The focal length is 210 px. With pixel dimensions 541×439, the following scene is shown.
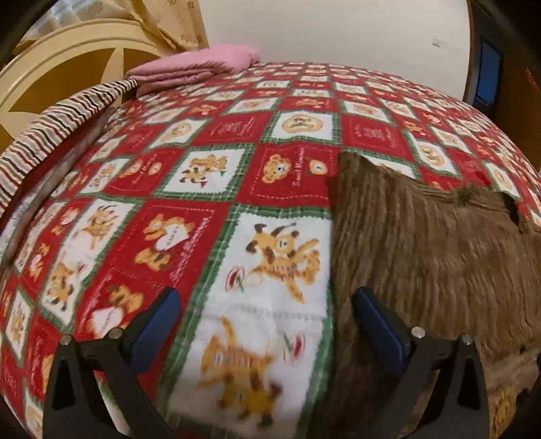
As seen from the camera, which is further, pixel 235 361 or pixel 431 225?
pixel 431 225

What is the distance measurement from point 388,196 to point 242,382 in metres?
0.15

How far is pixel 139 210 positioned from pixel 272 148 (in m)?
0.15

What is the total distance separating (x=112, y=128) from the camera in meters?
0.40

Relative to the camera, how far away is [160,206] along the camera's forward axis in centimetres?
17.6

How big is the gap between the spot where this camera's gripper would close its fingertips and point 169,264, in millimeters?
68

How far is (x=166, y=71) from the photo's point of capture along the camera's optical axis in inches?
21.70

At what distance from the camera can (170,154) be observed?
236 millimetres

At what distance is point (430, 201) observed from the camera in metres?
0.14

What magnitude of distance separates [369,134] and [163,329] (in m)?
0.28

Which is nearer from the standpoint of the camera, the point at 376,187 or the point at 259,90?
the point at 376,187

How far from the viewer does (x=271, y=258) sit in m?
0.13

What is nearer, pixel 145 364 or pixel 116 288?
pixel 145 364

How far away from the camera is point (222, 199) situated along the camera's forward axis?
17.2 cm

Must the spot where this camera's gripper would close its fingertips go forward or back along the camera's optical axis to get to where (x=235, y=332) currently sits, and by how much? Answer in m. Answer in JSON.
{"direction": "back", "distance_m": 0.028}

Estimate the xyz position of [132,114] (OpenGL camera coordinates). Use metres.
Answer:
(-0.386, 0.338, -0.443)

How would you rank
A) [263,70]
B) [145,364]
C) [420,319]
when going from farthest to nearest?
1. [263,70]
2. [420,319]
3. [145,364]

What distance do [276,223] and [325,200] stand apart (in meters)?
0.04

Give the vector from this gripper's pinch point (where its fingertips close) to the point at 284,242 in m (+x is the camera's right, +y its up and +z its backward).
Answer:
(0.014, 0.027, -0.007)

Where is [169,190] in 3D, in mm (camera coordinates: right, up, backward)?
(-95, 40, -190)

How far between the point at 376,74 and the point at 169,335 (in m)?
1.03

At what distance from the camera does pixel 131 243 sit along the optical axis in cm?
14.9

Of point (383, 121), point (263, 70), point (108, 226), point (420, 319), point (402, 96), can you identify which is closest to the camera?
point (420, 319)

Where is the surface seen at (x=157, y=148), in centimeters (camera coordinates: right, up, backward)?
(-15.4, 11.8, -25.3)

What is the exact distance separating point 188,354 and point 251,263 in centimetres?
6.9

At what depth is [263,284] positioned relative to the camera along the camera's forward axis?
0.12 meters

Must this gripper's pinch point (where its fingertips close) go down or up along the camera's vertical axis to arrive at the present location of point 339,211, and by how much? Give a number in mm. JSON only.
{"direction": "up", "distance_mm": 48}
